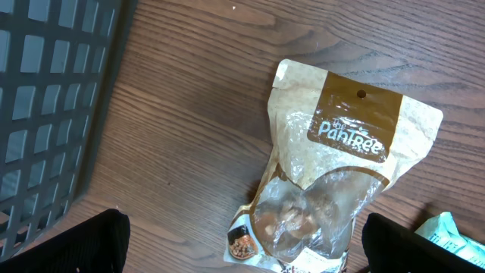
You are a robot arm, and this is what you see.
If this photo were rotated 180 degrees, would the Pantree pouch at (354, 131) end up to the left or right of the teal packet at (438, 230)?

right

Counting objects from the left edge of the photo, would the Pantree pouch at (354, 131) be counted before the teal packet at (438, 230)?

yes

